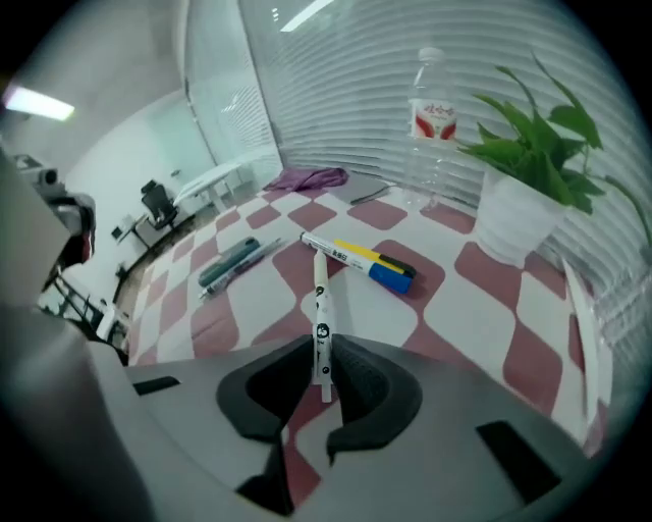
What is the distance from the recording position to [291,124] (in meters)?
0.450

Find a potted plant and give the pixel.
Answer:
[530, 195]

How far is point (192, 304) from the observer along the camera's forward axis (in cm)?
17.4

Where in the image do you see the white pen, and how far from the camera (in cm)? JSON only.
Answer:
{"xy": [320, 297], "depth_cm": 12.9}

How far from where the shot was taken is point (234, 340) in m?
0.133

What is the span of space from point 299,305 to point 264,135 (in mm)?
813

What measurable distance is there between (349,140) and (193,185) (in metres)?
1.554

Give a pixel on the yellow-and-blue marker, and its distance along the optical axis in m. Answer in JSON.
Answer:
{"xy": [370, 263], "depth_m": 0.148}

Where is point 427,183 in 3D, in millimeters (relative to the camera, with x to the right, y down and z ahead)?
(151, -112, 189)

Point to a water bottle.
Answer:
(430,122)

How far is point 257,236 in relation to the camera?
25.5cm

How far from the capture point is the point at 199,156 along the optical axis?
201.5 centimetres

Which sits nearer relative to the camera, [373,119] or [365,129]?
[373,119]

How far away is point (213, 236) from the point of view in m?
0.297

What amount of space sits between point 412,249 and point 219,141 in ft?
6.654

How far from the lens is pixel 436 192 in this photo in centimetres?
19.1

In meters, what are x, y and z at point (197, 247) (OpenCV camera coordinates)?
(-0.281, -0.026, 0.281)

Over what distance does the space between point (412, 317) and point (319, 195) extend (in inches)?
11.30

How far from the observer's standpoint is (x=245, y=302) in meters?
0.163

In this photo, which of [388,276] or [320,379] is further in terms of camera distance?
[388,276]

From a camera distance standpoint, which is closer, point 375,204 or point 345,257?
point 345,257
